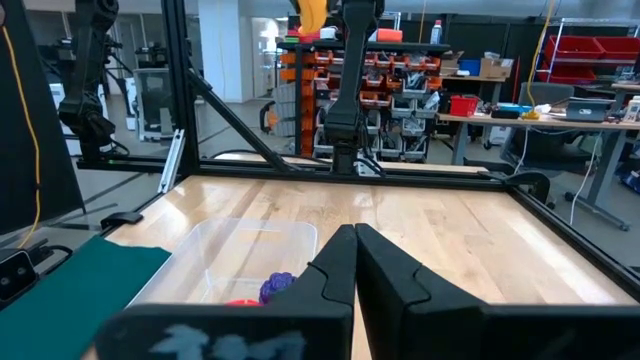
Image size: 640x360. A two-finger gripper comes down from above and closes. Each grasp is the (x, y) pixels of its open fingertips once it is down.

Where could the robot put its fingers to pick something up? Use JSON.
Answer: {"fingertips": [[129, 323], [191, 267]]}

